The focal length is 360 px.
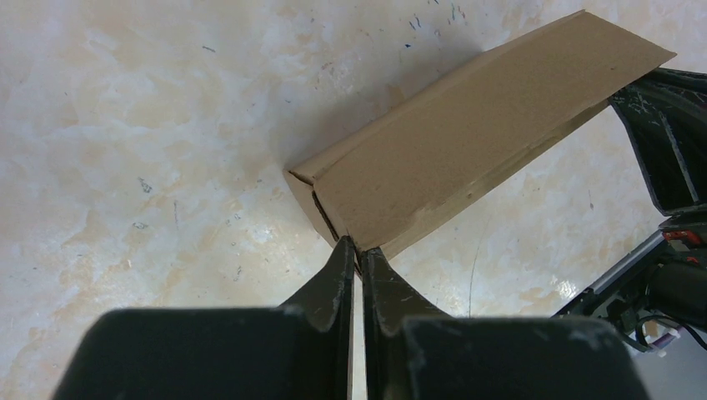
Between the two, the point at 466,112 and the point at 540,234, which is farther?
the point at 540,234

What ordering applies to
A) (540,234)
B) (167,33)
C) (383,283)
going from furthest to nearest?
(540,234) > (167,33) > (383,283)

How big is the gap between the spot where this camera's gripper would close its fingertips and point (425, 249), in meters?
0.16

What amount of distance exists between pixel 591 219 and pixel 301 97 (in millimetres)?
311

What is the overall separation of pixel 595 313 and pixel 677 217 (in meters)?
0.25

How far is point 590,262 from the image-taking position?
37.4cm

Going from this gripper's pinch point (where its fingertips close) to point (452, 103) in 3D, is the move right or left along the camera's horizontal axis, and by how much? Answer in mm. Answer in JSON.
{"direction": "right", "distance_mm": 45}

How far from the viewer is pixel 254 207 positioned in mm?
243

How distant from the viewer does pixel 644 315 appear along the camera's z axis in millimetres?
405

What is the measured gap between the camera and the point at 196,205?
0.23m

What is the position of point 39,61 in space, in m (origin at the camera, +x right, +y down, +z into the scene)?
(-0.168, -0.073, 0.188)

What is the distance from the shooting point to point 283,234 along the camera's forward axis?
0.25 metres

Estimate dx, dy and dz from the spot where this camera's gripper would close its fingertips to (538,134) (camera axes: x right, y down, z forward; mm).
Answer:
(77, -47, 5)

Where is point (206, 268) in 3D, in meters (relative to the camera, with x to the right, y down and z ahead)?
(-0.103, 0.046, 0.241)

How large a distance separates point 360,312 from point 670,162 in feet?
0.62

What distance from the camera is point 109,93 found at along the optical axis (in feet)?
0.66

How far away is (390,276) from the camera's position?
10.1 centimetres

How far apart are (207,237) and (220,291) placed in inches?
1.56

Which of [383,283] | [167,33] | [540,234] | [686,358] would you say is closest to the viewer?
[383,283]

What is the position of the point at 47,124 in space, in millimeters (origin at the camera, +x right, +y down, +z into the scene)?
(-171, -41, 195)

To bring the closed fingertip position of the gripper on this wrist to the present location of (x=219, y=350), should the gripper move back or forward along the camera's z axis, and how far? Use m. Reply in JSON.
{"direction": "back", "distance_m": 0.118}

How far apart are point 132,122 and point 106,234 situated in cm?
6.9

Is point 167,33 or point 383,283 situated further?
point 167,33

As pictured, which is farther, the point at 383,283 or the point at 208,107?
the point at 208,107

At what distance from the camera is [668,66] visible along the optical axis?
0.35 m

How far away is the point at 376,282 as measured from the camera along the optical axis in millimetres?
96

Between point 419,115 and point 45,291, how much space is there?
238 mm
